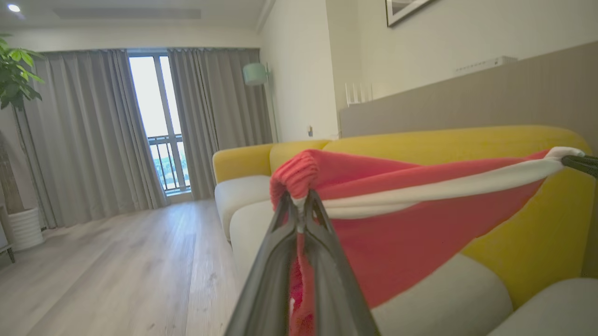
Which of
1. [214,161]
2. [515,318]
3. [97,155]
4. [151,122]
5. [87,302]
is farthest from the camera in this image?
[151,122]

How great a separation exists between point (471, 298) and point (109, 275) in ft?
6.226

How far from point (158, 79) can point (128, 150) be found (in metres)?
1.049

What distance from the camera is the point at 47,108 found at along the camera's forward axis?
249.7 cm

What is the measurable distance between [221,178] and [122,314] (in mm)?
1611

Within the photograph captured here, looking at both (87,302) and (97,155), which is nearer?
(87,302)

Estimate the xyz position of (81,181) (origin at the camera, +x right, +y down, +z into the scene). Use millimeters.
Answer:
(-2746, 44, 2784)

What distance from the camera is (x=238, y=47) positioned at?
324.0 centimetres

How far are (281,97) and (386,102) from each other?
5.953 ft

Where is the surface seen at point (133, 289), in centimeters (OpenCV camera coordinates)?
(-92.5, 62.6, 124.4)

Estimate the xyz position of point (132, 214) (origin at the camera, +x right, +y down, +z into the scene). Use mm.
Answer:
(-2120, 474, 2860)

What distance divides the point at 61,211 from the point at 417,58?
3.974m

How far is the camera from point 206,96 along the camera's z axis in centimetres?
318.1

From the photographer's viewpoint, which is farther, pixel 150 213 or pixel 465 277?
pixel 150 213

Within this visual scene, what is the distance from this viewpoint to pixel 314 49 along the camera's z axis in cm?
191.0

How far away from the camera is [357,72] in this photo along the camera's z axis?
178.6cm

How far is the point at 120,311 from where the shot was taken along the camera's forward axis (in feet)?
3.488

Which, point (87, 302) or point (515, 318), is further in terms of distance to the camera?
point (87, 302)

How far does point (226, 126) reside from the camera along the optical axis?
330.6 centimetres

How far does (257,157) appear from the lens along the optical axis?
8.493 feet

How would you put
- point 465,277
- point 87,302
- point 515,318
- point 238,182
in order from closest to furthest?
point 515,318, point 465,277, point 87,302, point 238,182

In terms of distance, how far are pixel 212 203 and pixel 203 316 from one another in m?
2.066

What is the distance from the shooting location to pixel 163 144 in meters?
3.199
